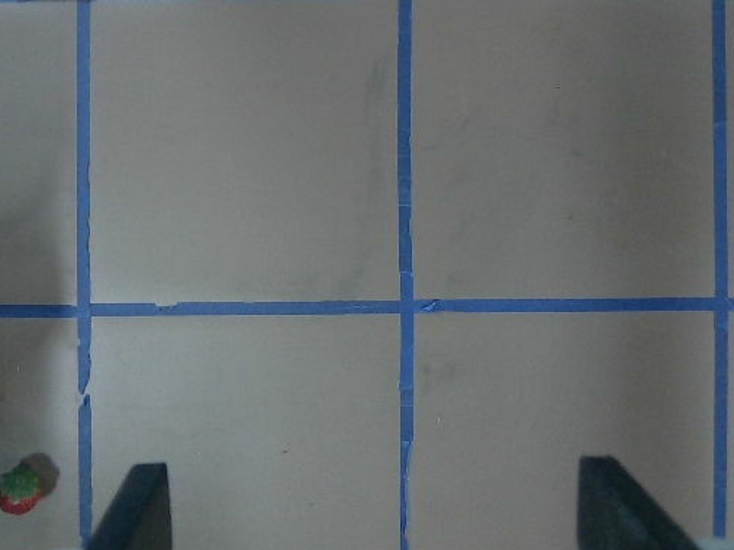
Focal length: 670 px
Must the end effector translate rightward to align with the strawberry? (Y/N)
N.
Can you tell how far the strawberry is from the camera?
0.482 metres.
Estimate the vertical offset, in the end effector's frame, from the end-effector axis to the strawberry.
0.156 metres down.
